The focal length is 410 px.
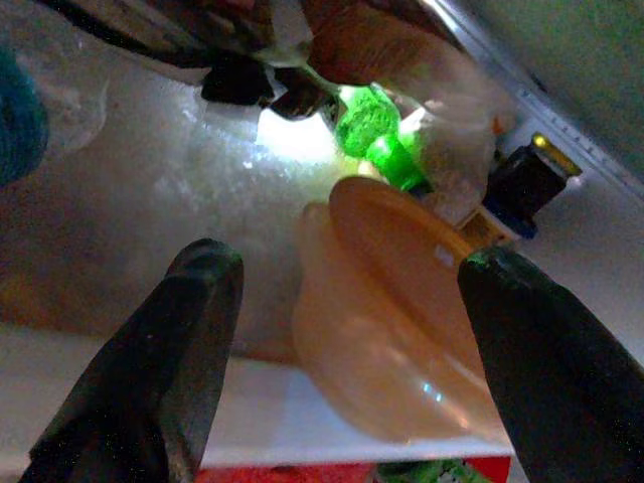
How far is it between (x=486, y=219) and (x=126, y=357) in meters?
0.423

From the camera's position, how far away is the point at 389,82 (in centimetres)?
33.7

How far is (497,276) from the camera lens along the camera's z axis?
3.35 inches

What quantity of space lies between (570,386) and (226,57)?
0.886 ft

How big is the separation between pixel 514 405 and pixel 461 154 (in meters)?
0.327

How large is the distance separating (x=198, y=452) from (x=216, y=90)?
0.245 metres

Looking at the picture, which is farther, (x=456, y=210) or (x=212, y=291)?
(x=456, y=210)

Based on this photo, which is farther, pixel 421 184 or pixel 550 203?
pixel 550 203

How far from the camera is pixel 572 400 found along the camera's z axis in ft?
0.204

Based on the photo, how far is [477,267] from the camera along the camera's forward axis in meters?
0.094

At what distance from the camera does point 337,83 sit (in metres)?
0.312

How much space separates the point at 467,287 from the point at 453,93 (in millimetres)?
298

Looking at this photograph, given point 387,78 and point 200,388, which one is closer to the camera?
point 200,388

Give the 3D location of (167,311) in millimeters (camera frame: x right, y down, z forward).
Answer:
(-26, 12, 68)

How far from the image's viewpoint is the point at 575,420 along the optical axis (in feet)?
0.203

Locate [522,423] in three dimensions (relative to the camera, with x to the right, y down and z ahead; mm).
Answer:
(36, 33, 75)

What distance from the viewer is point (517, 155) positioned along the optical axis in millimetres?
437

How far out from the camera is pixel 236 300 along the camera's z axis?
93mm

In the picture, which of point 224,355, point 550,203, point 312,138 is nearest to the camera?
point 224,355

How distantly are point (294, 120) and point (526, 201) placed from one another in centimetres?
26.2

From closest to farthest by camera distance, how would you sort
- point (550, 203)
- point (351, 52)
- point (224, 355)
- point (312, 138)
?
point (224, 355)
point (351, 52)
point (312, 138)
point (550, 203)

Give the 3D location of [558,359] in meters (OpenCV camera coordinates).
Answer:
(0.037, 0.019, 0.065)

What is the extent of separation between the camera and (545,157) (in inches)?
16.76
